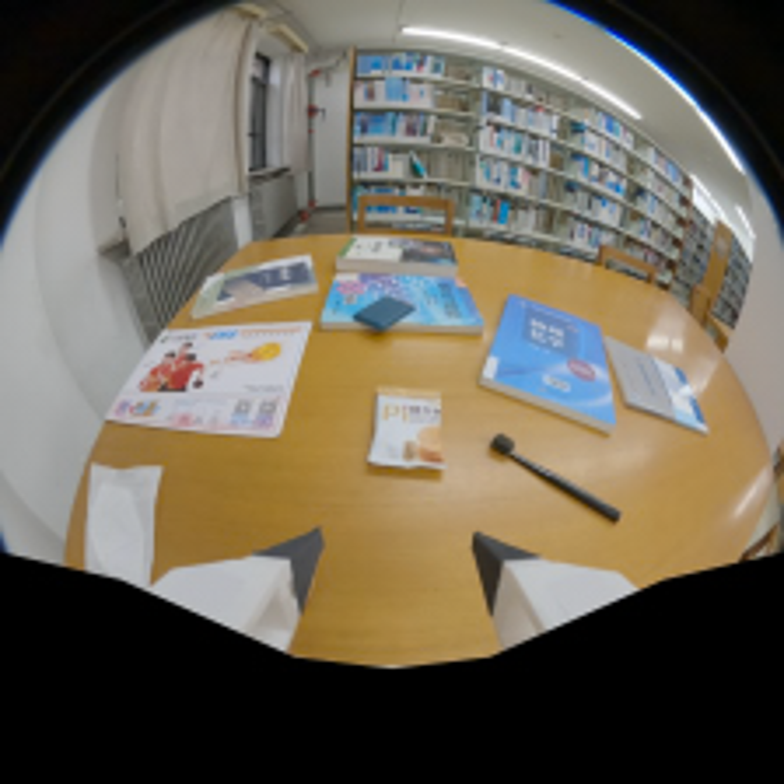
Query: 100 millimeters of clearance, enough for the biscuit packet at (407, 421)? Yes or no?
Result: yes
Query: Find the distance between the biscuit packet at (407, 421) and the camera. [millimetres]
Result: 327
